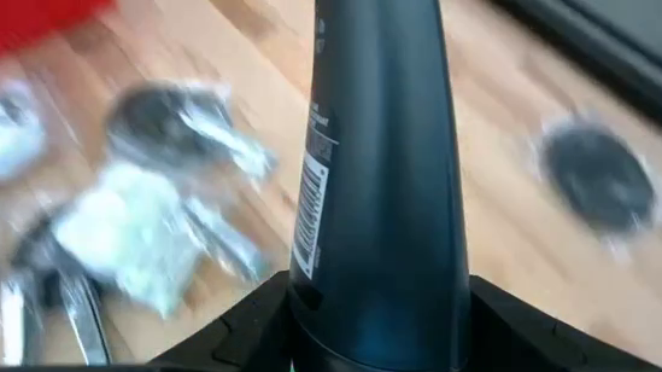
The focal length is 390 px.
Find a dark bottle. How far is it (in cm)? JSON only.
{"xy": [379, 275], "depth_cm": 6.8}
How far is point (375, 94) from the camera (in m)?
0.063
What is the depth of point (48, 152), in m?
0.308
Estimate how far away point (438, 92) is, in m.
0.064
